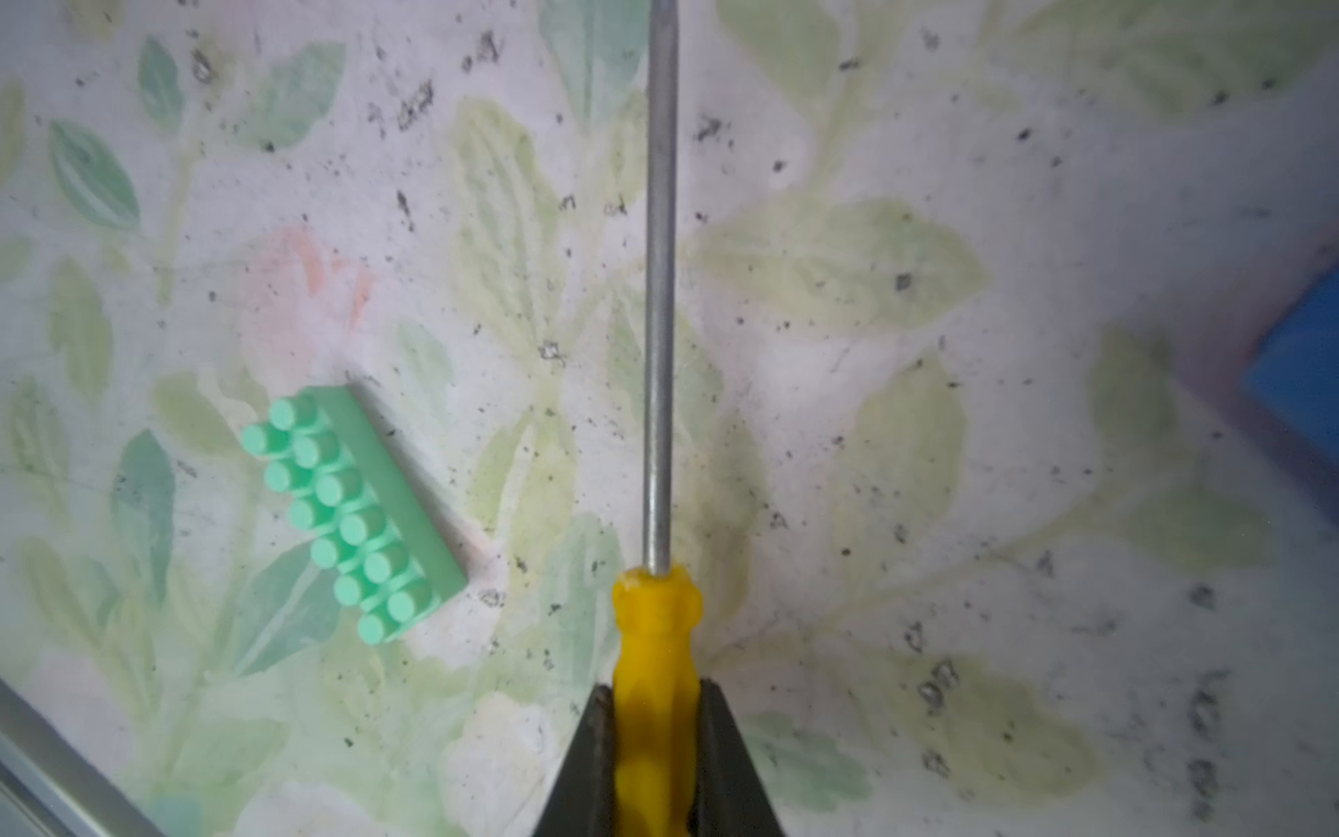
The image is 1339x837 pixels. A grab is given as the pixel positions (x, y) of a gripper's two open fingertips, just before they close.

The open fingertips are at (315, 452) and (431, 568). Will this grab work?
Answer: No

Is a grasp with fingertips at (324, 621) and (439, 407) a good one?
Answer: Yes

